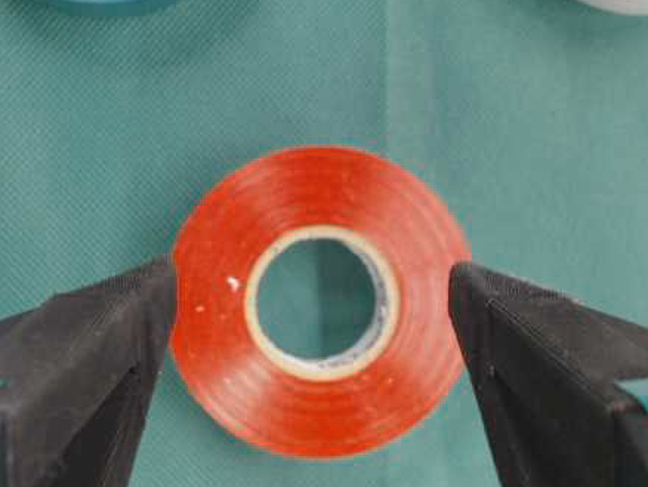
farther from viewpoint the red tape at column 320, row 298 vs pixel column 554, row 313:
red tape at column 320, row 298
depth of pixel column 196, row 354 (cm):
22.1
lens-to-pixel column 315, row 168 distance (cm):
22.3
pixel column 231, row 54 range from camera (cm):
23.9
